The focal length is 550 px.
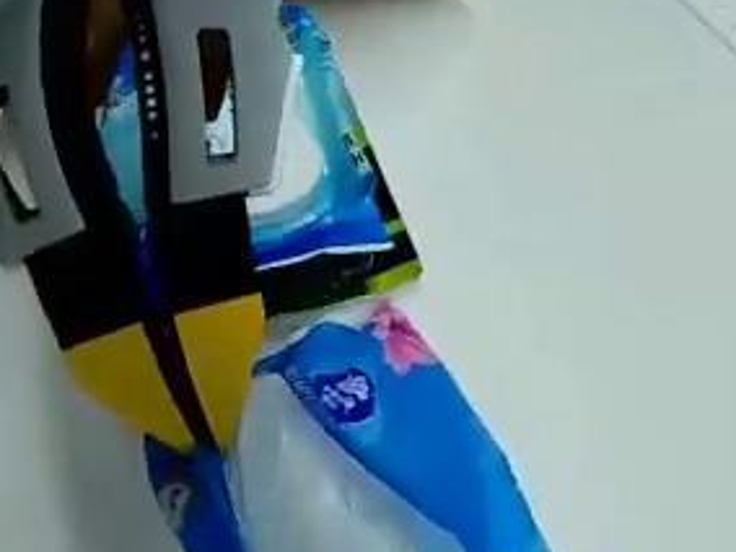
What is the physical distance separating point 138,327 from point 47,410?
14.4 cm

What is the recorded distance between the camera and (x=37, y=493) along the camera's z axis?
0.623ft

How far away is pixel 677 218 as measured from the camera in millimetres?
222

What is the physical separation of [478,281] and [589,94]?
5.37 inches

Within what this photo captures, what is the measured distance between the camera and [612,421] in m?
0.179

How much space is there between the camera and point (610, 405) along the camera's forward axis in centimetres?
18.2

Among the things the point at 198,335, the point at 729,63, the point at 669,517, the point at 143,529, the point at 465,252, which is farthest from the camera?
the point at 729,63

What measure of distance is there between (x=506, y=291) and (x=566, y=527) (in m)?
0.094

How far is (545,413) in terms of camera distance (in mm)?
184

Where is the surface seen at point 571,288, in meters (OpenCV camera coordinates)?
(0.081, 0.005, 0.209)

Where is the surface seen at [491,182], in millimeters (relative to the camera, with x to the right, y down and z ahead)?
(54, -43, 241)

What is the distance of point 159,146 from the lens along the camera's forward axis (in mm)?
103

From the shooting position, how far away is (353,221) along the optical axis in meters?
0.184

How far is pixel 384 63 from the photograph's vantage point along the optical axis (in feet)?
0.959

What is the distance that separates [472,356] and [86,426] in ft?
0.534

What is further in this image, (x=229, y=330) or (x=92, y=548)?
(x=92, y=548)

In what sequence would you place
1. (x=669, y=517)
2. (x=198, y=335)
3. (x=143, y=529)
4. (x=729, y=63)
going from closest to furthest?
(x=198, y=335)
(x=669, y=517)
(x=143, y=529)
(x=729, y=63)

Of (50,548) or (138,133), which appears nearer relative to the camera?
(50,548)

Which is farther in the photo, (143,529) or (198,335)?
(143,529)

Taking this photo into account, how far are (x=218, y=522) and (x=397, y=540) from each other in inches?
1.79

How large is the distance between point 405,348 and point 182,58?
0.102 meters

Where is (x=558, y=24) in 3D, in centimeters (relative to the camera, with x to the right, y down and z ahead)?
(11.1, -16.3, 30.5)

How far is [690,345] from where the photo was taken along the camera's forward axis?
0.190 metres
